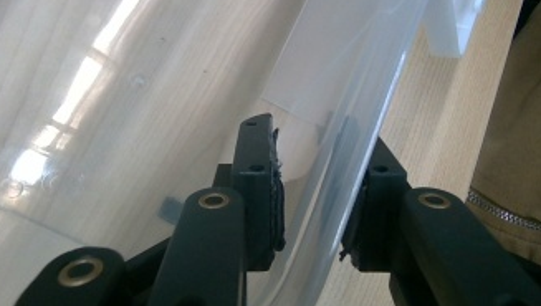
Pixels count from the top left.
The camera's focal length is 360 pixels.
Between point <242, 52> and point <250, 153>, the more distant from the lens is point <242, 52>.
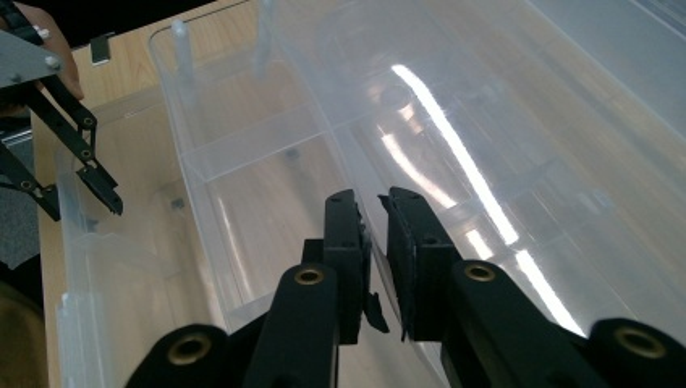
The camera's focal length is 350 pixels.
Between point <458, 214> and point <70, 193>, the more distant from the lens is point <458, 214>.
